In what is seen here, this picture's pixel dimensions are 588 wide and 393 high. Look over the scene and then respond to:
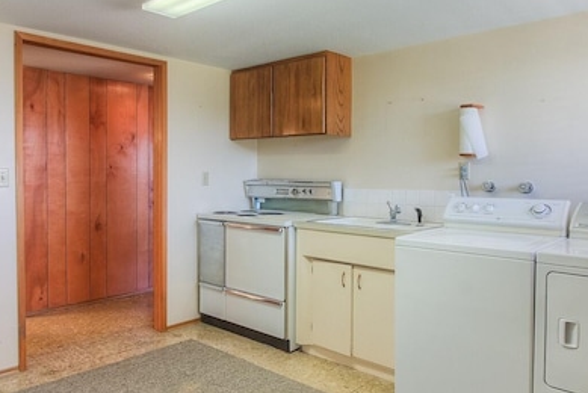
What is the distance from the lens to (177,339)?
352 cm

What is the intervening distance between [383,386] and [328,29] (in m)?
2.18

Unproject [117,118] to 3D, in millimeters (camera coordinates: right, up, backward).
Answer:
(-1748, 768, -4616)

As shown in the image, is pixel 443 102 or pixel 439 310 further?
pixel 443 102

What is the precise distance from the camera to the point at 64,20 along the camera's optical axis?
2790 millimetres

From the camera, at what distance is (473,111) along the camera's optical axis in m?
2.86

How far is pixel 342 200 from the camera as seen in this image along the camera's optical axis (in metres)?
3.71

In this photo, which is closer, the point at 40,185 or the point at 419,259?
the point at 419,259

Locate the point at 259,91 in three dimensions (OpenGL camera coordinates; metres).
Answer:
(-0.29, 0.87, -3.88)

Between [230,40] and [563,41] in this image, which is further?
[230,40]

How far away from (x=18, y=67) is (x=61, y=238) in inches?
74.1

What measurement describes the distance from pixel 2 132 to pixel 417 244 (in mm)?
2538

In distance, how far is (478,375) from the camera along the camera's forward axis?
82.2 inches

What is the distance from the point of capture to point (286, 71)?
3.66 m

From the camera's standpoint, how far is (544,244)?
217 cm

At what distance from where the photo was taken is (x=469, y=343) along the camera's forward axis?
2108mm

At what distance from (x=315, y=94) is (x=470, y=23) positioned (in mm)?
1152

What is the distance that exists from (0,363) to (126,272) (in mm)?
1894

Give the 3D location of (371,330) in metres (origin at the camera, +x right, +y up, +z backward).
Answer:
(0.47, -0.81, -2.86)

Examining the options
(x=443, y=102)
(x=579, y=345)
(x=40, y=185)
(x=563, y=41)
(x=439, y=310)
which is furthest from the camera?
(x=40, y=185)

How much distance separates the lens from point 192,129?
12.7 feet

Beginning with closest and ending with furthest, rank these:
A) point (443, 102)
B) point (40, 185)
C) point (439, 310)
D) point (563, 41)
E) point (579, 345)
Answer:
point (579, 345) < point (439, 310) < point (563, 41) < point (443, 102) < point (40, 185)

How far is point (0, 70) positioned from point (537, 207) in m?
3.22
